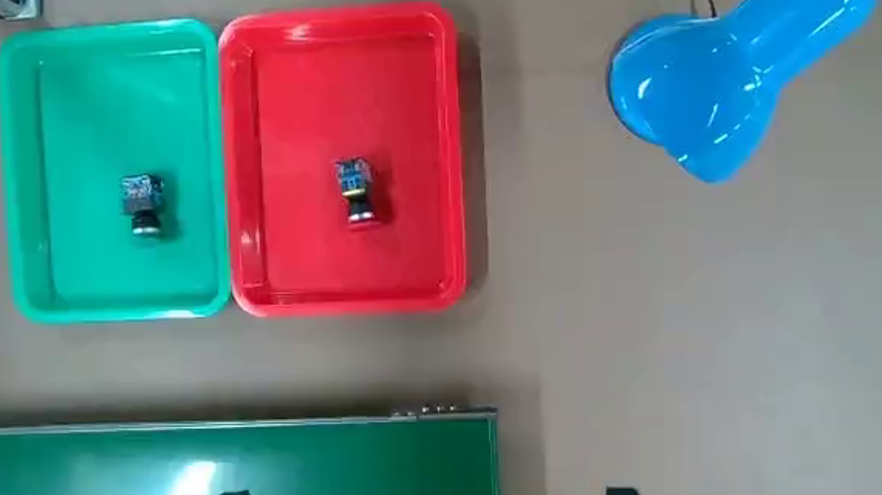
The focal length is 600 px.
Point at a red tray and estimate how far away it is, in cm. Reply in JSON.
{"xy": [413, 266], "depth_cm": 67.7}
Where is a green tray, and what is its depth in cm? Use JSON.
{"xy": [64, 257], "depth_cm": 71.1}
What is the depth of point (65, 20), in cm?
70.0
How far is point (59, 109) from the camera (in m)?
0.702
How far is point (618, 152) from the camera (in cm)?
65.7
